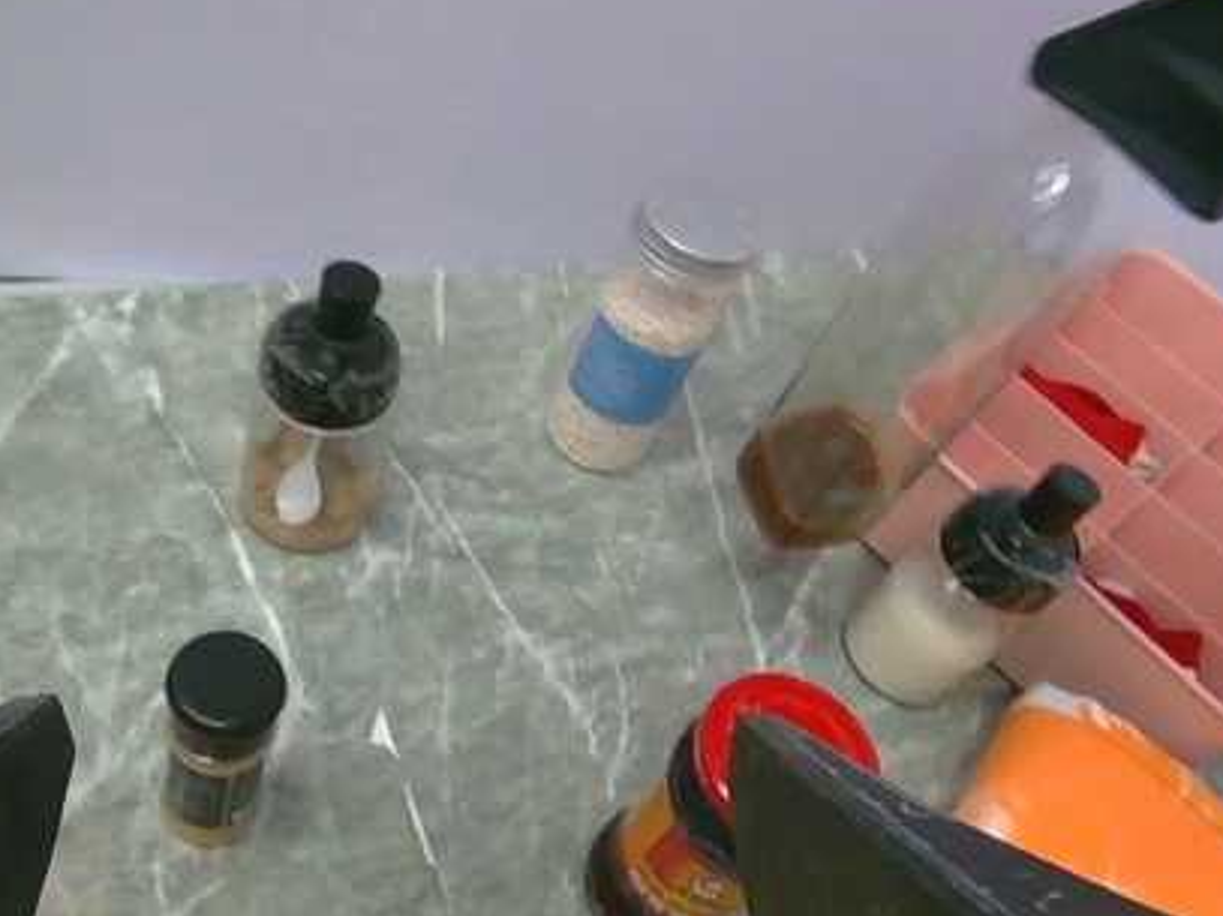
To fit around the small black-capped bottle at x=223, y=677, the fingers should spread 3cm.
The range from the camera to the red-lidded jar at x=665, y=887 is 44cm.
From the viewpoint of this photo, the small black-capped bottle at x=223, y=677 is 40cm away.
